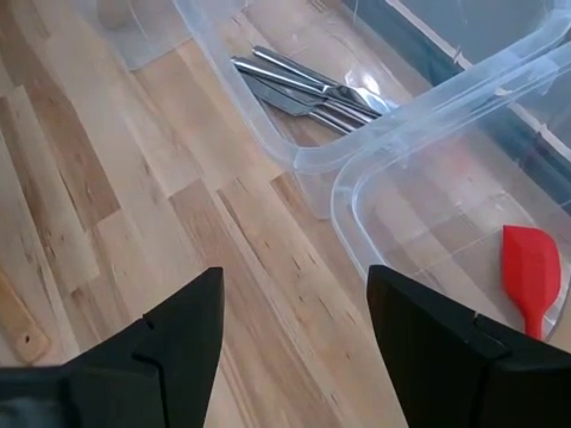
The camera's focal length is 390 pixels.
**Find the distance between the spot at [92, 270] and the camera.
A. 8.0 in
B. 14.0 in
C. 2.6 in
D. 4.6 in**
B.

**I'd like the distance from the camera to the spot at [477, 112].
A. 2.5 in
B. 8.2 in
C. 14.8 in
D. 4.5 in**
B.

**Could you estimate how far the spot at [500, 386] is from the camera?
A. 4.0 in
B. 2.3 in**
B.

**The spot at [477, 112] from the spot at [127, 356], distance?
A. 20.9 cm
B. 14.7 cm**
A.

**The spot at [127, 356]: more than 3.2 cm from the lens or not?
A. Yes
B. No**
A.

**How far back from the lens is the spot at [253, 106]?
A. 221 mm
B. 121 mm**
A.

